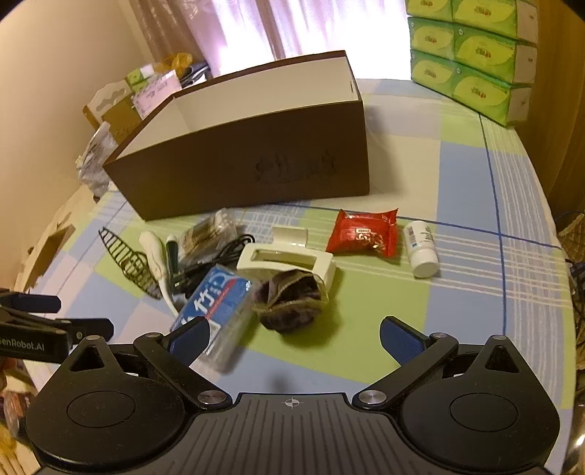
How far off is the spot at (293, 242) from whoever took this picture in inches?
Maybe 10.3 inches.
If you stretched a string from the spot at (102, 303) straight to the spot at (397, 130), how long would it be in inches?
roughly 20.3 inches
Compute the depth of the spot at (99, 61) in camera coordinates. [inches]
45.8 inches from the camera.
